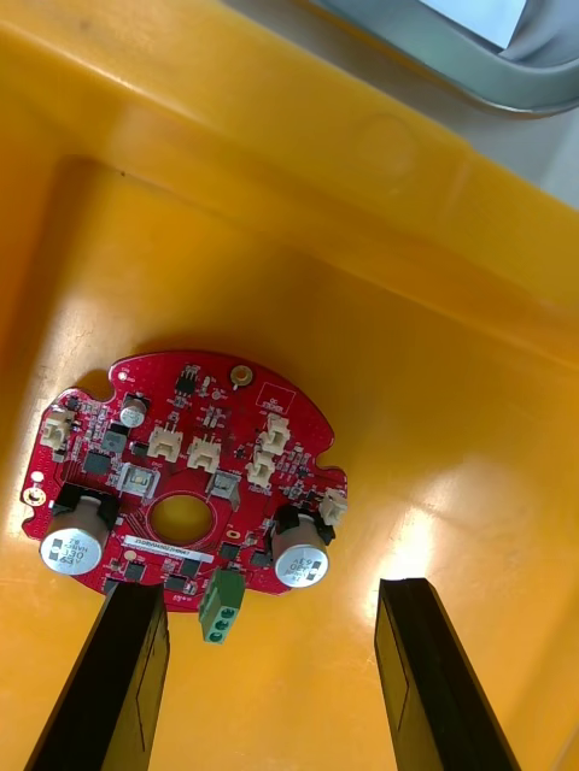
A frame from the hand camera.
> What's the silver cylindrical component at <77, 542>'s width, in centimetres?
1.5 cm.
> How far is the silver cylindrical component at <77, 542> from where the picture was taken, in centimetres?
12.0 cm.
